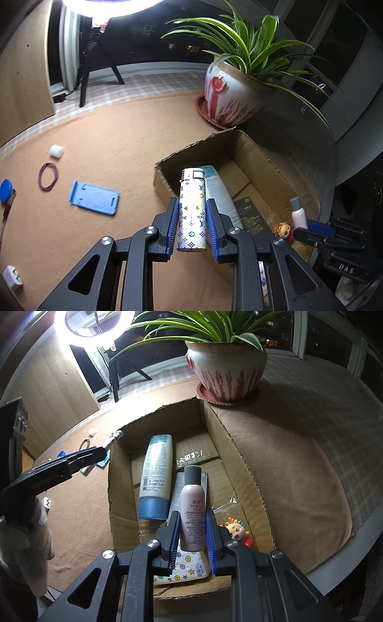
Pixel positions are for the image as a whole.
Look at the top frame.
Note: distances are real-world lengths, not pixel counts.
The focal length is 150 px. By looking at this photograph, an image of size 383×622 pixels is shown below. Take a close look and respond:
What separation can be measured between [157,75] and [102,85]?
0.188m

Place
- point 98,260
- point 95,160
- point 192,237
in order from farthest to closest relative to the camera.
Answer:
point 95,160 > point 192,237 > point 98,260

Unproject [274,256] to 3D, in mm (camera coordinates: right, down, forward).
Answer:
(41, 46, 54)

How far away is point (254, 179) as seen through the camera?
0.259 m

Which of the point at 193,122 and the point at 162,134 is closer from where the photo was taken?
the point at 162,134

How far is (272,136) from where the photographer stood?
0.401m

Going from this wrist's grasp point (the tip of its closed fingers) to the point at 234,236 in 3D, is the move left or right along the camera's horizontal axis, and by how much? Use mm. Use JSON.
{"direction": "right", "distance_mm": 23}

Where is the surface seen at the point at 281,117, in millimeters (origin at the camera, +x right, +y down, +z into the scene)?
(387, -200, 530)

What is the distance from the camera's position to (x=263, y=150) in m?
0.345

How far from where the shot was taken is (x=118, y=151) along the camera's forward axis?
0.231m

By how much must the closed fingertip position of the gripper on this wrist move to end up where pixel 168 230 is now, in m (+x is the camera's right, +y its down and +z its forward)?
(-0.014, 0.005, -0.051)

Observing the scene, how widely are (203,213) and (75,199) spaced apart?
189mm

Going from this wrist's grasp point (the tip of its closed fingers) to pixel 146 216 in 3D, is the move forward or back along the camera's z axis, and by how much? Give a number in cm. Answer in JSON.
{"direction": "forward", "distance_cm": 5.9}

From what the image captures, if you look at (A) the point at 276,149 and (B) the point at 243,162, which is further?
(A) the point at 276,149

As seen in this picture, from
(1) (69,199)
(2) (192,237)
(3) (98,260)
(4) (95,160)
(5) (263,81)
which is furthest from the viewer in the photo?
(5) (263,81)

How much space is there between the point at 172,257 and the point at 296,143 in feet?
1.777

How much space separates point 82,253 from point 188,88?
0.477m

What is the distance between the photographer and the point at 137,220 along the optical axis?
0.183 m

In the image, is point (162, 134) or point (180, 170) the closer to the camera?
point (180, 170)

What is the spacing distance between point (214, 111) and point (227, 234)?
11.25 inches

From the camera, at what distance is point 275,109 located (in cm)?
54.8

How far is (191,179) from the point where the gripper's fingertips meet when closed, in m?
0.021

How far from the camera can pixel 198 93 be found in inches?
15.91

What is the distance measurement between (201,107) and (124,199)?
279mm

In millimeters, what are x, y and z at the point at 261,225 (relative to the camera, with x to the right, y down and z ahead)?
(114, 103, 208)

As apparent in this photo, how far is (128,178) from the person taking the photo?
0.694 feet

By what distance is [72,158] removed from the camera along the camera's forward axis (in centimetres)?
19.4
